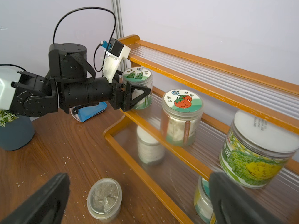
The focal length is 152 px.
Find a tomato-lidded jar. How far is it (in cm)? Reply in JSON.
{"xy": [181, 118], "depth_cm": 29.9}
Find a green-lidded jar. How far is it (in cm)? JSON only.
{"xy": [137, 75], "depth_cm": 41.6}
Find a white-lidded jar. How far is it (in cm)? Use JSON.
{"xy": [256, 157], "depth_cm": 22.3}
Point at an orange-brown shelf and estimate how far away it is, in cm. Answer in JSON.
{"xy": [237, 73], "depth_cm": 27.9}
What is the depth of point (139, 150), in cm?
45.9
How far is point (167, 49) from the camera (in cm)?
39.0
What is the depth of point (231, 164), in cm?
26.3
